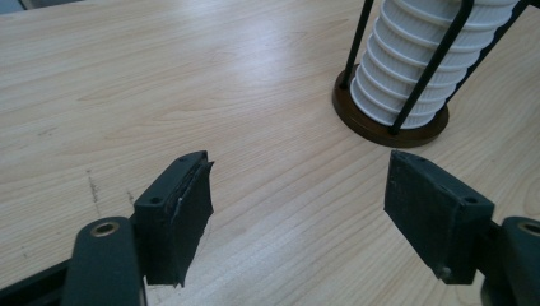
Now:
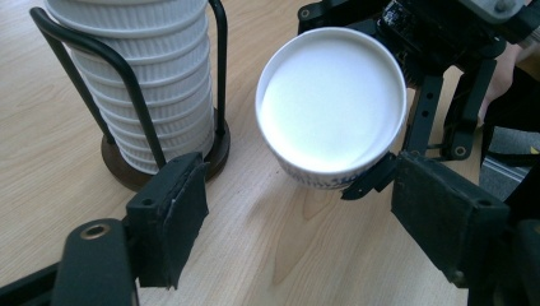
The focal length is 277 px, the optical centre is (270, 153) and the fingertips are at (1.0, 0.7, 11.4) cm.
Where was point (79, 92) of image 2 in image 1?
[356, 28]
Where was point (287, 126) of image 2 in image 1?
out of view
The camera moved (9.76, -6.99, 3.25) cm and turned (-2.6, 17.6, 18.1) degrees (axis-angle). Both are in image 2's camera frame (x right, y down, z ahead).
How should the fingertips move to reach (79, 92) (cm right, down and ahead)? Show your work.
Same point in image 1: (356, 28)
Lens distortion: small
With the camera's turn undone = (356, 28) rotated by (2.6, -17.6, -18.1) degrees = (226, 9)
Parallax in x = 226 - 79 = 147 px
Pixels from centre = 226 - 270 = -44 px
Depth = (focal length × move right - pixels from centre × move ahead) / parallax = (277 × 9.76 - (-44) × 3.25) / 147 = (2703.52 - (-143)) / 147 = 2846.52 / 147 = 19.4 cm
Right of the camera = (x - centre x) × depth / focal length = (79 - 270) × 19.4 / 277 = -13.4 cm
Down from the camera = (y - centre y) × depth / focal length = (92 - 153) × 19.4 / 277 = -4.3 cm
From the fingertips = (right, down, depth) - fingertips = (-13.4, -4.3, 19.4) - (1.0, 0.7, 11.4) = (-14.4, -5.0, 8.0) cm
Between the fingers? no
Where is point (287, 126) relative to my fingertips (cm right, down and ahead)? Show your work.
Same point in image 1: out of view, so can't triangulate
Depth ≈ 11.9 cm
Right of the camera = (x - centre x) × depth / focal length = (287 - 270) × 11.9 / 277 = 0.7 cm
Down from the camera = (y - centre y) × depth / focal length = (126 - 153) × 11.9 / 277 = -1.2 cm
From the fingertips = (right, down, depth) - fingertips = (0.7, -1.2, 11.9) - (1.0, 0.7, 11.4) = (-0.3, -1.9, 0.5) cm
Between the fingers? maybe
